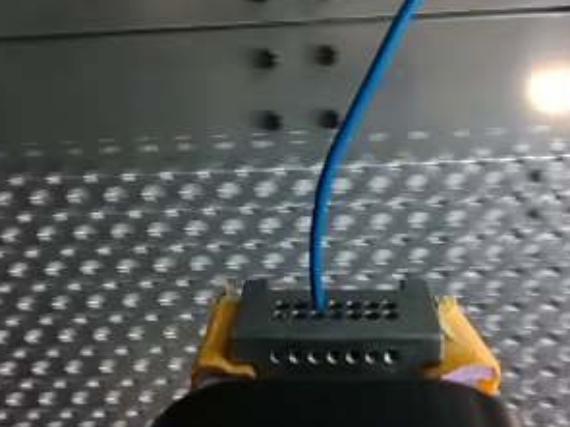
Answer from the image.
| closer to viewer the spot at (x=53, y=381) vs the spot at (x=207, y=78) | the spot at (x=207, y=78) |
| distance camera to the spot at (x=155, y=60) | 29.9 cm |
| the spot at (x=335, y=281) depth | 31.6 cm |
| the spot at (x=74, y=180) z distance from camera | 31.7 cm |
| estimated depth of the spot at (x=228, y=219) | 31.5 cm |
